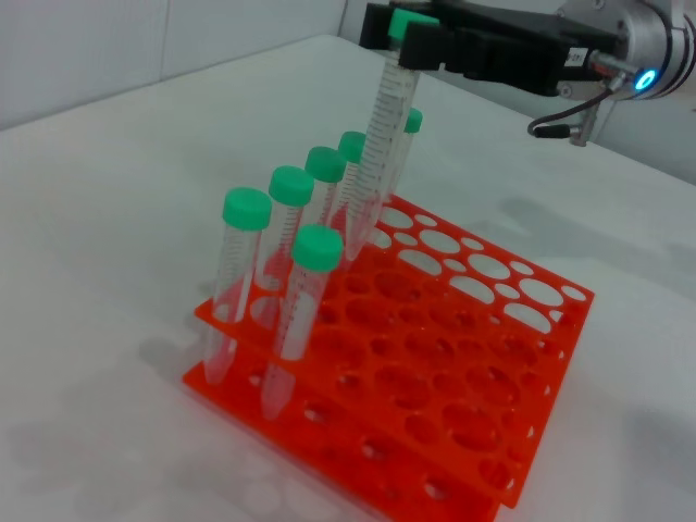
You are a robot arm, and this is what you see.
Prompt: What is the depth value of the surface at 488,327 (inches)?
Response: Seen from the camera, the surface at 488,327 lies at a depth of 15.1 in.

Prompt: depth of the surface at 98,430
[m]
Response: The distance from the camera to the surface at 98,430 is 0.302 m.

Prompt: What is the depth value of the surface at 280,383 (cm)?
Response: Seen from the camera, the surface at 280,383 lies at a depth of 30.8 cm.

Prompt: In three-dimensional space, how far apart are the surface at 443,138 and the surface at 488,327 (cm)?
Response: Taking depth into account, the surface at 443,138 and the surface at 488,327 are 39.3 cm apart.

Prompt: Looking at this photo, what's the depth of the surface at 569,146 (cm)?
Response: The estimated depth of the surface at 569,146 from the camera is 83.0 cm.

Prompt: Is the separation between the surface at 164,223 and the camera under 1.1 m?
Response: Yes.

